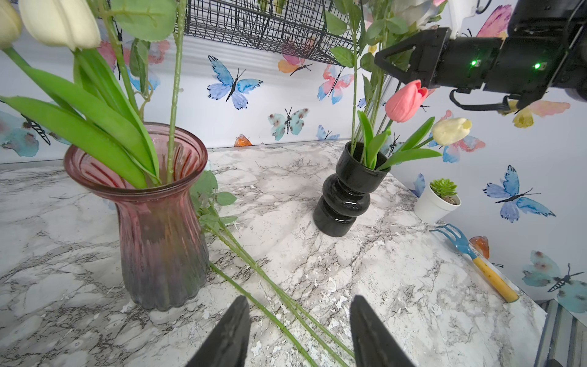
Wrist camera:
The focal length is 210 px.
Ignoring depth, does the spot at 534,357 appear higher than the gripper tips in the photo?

No

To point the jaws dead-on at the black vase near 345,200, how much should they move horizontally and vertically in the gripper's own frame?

Right 0.097 meters, down 0.116 meters

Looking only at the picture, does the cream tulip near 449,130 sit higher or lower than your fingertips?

Higher

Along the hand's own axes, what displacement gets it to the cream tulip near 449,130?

Right 0.198 meters, up 0.029 meters, forward 0.205 meters

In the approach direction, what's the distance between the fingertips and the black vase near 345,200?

~0.285 meters

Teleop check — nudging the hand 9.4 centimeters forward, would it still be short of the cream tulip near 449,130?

Yes

